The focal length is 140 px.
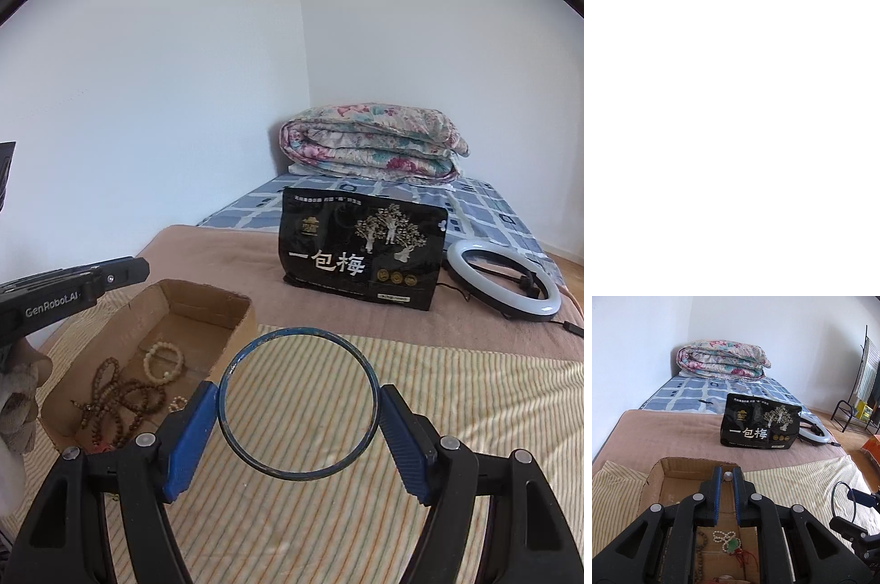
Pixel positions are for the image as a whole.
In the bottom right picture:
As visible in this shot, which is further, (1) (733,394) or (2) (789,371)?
(2) (789,371)

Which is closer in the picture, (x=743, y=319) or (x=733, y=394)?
(x=733, y=394)

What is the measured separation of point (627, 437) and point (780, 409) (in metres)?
0.466

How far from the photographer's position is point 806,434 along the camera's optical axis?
47.2 centimetres

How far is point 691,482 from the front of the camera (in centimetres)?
27.4

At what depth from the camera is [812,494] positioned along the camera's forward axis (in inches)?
11.90

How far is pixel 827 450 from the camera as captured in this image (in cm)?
48.2

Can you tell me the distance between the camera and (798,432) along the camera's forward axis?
0.396 m

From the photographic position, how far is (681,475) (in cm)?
26.9

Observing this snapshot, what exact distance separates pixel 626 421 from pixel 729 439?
369 mm

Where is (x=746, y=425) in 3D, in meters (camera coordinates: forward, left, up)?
(0.369, -0.027, 0.039)

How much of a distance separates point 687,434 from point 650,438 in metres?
0.118

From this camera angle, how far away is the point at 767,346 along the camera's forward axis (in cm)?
124.7

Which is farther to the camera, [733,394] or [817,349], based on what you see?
[817,349]

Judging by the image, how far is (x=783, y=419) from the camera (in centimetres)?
38.5

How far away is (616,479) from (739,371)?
1.036 meters

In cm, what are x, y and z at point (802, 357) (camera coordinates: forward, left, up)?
(133.3, -84.6, 101.8)
